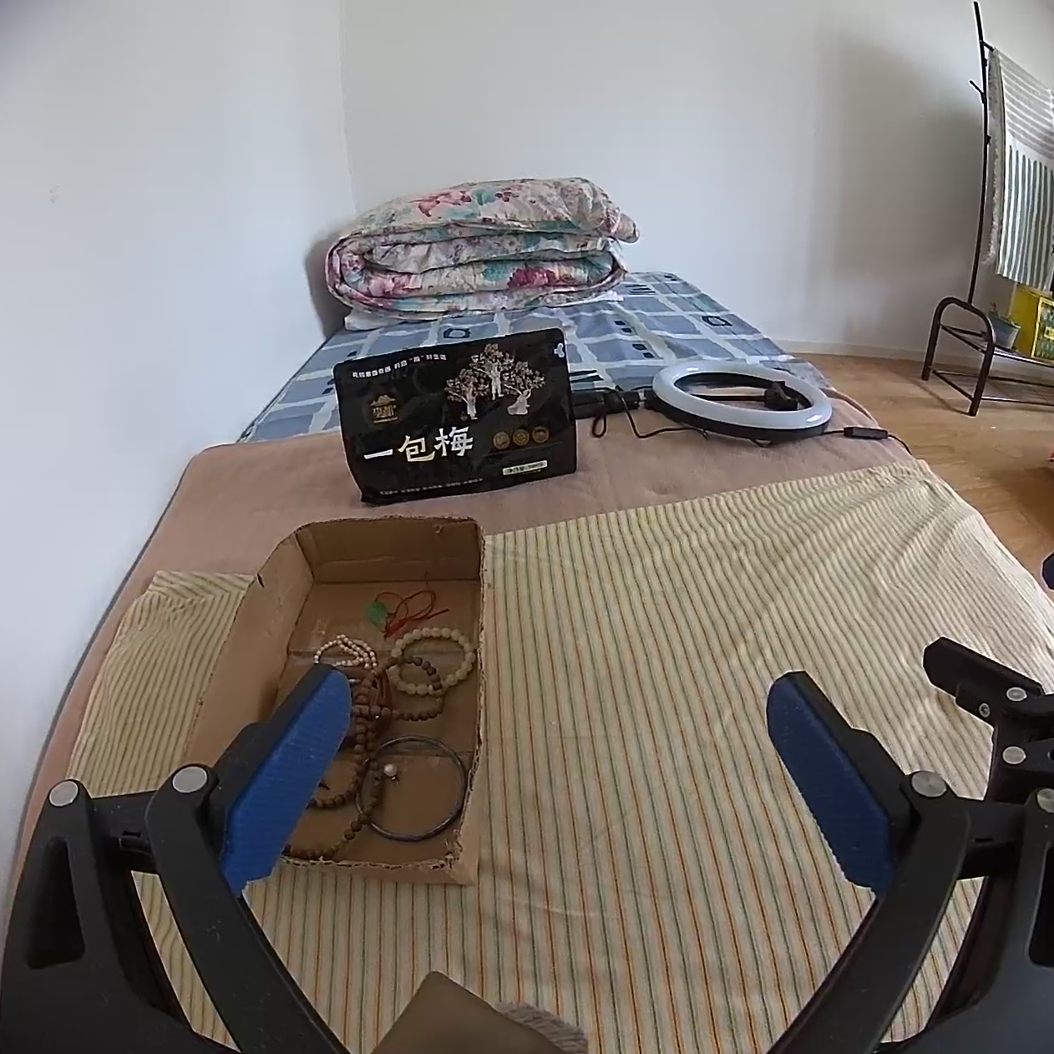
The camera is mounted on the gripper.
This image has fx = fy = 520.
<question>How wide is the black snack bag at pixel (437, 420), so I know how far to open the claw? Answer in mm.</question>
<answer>152 mm.</answer>
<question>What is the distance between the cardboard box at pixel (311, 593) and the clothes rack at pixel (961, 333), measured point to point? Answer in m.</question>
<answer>2.221 m.</answer>
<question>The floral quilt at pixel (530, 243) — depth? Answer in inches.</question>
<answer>42.2 in.</answer>
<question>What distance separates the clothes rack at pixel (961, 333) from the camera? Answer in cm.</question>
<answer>143.0 cm.</answer>
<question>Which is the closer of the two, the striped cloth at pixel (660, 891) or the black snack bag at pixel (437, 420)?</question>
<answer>The striped cloth.</answer>
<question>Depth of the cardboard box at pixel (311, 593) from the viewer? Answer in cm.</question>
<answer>40.2 cm.</answer>
